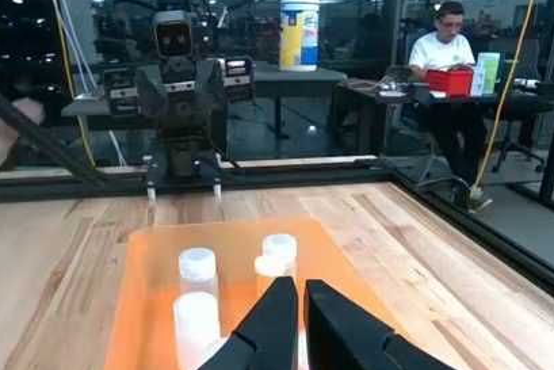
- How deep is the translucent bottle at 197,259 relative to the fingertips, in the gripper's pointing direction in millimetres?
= 254
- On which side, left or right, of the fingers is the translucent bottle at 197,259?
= left
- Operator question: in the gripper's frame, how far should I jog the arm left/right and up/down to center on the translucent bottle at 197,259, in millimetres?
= 69 to the left and 113 down
